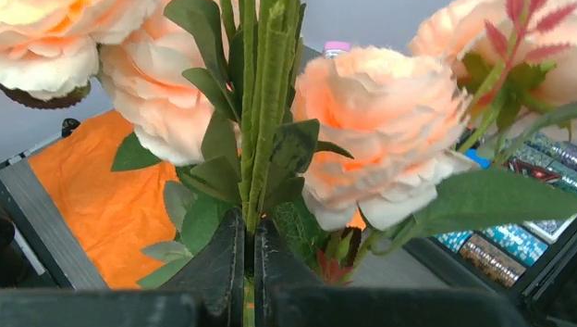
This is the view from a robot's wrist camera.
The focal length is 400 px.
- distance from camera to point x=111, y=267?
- 21.7 inches
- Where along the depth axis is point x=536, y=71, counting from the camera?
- 5.6 inches
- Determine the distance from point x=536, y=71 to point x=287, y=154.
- 3.8 inches
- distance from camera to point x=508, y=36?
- 5.5 inches
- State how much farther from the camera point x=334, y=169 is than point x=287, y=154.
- 1.0 inches
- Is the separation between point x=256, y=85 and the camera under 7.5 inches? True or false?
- true
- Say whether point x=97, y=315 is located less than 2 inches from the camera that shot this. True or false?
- true
